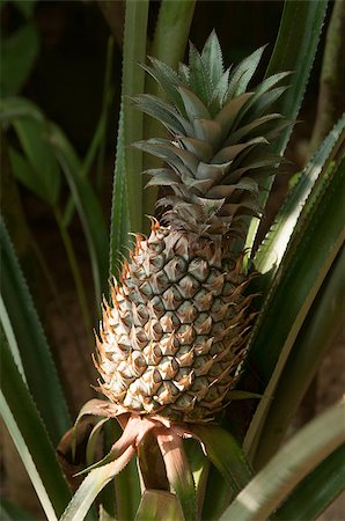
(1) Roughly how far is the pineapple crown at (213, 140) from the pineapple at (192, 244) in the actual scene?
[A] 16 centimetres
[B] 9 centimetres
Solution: B
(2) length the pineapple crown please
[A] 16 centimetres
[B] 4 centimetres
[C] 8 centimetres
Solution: A
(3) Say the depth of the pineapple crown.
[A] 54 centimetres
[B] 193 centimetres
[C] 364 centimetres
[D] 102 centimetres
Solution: D
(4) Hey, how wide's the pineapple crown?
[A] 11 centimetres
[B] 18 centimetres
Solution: A
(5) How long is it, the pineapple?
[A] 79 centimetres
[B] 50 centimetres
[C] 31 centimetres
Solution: C
